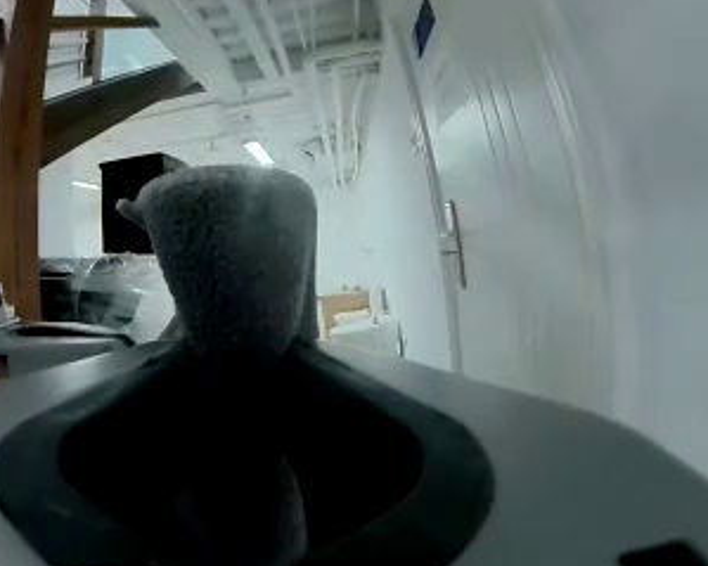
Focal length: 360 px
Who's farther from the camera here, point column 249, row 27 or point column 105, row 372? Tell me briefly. Point column 249, row 27, it's more distant.
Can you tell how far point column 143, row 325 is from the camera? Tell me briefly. About 3.9 feet from the camera.
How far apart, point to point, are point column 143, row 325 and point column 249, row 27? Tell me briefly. Approximately 5.8 feet.
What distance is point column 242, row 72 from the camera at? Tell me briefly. Roughly 8.0 feet.
